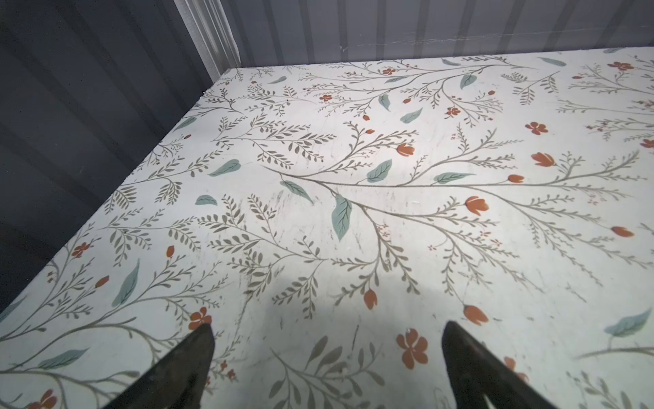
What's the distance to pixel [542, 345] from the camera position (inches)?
About 4.5 in from the camera.
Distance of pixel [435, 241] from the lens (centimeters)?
Estimated at 15.4 cm.
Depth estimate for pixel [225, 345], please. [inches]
The camera is 5.3 in from pixel [225, 345].
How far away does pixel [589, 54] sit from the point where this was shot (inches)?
Maybe 10.3 in.
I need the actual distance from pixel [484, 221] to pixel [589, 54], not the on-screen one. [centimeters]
approx 27.6 cm
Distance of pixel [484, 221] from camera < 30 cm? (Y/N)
Y
